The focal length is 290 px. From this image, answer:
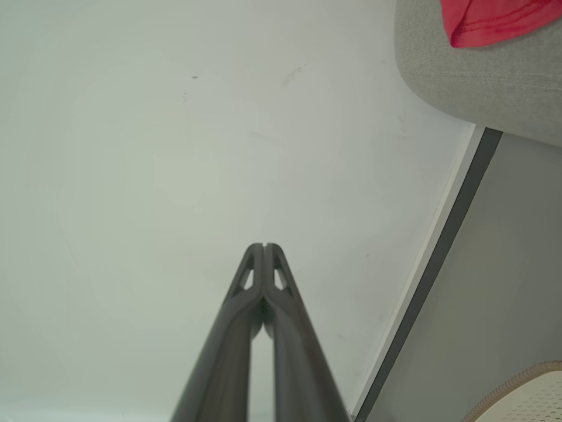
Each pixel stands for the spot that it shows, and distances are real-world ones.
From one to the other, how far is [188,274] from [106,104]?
15.08 inches

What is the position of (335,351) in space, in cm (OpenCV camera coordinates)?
(15.2, 39.6, 79.1)

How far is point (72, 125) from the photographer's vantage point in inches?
20.16

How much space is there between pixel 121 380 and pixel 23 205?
0.568 metres

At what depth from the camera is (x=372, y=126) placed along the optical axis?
558 mm

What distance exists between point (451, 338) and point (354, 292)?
0.252 metres

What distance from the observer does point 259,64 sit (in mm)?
502

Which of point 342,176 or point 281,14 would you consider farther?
point 342,176

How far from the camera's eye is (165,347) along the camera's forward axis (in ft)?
2.453

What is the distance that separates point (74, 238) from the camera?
23.58 inches

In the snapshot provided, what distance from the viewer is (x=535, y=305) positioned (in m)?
0.491

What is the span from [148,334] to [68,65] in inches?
24.72

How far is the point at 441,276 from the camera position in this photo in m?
0.740

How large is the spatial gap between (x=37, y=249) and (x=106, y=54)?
1.462 feet

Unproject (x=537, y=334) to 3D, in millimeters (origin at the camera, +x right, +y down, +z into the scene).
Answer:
(439, 210, 479)

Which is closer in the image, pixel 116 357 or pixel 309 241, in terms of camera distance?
pixel 309 241

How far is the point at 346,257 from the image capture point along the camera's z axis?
0.669m

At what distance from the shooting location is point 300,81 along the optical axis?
0.518m

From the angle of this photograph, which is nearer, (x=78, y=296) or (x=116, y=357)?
(x=78, y=296)

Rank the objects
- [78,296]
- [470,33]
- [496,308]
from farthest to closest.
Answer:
[78,296]
[496,308]
[470,33]

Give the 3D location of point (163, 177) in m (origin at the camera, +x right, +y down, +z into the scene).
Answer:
(-0.236, -0.066, 0.566)

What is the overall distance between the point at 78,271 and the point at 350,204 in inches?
25.07

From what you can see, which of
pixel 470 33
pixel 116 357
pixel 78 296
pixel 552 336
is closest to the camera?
pixel 470 33
